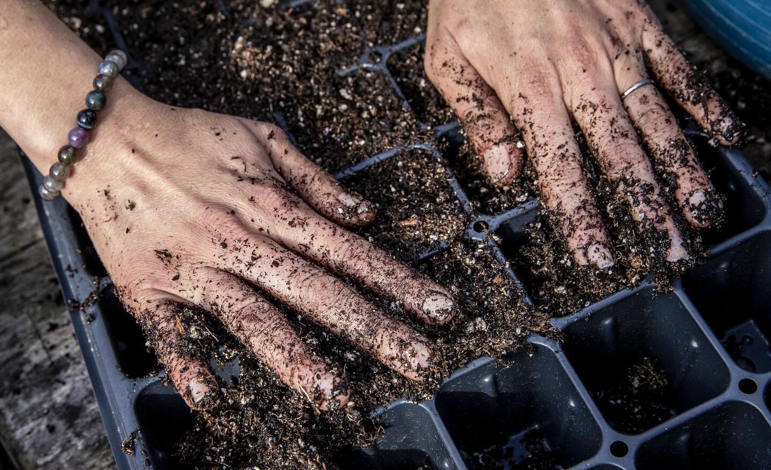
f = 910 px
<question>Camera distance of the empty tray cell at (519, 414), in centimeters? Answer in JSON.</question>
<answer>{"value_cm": 33.8}</answer>
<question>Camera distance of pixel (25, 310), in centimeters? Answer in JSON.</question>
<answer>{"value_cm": 39.5}</answer>
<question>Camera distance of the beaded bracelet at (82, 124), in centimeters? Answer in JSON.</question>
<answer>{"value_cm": 33.6}</answer>
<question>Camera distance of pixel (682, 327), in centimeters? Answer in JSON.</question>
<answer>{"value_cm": 32.3}</answer>
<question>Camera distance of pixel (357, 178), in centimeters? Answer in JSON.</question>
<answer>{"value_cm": 35.7}</answer>
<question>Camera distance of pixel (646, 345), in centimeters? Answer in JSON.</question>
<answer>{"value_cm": 34.1}</answer>
